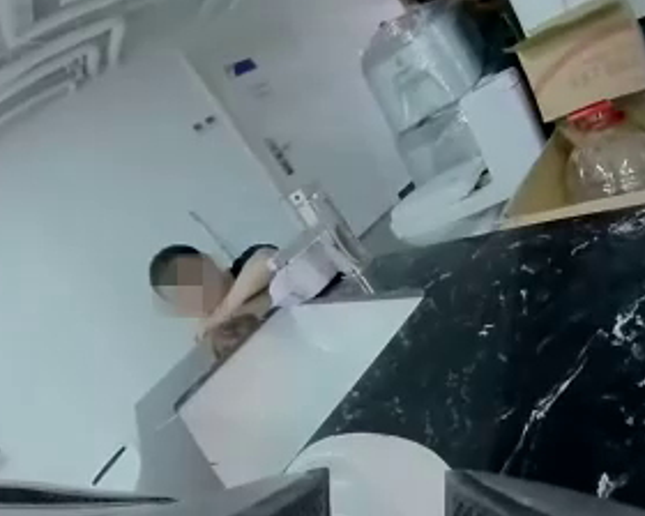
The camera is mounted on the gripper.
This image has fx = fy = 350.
Find the depth of the point at <261, 38>. No need to be exact. Tell me briefly.
Answer: About 2.8 m.
distance the point at <222, 203> and the point at <501, 252>
No need to be exact. Tell me briefly.
Answer: Just about 2.4 m.
What's the range from the camera to the point at <222, 203>? No need to be exact. Tell me briefly.
Answer: 2.5 m from the camera.
What distance separates the point at <79, 330> from the camera? No need to be exact. Answer in a sentence.
Answer: The camera is 1.9 m from the point at <79, 330>.
Determine whether the point at <222, 28> is positioned at a distance of less than 4 m from the camera. Yes or no?
Answer: yes
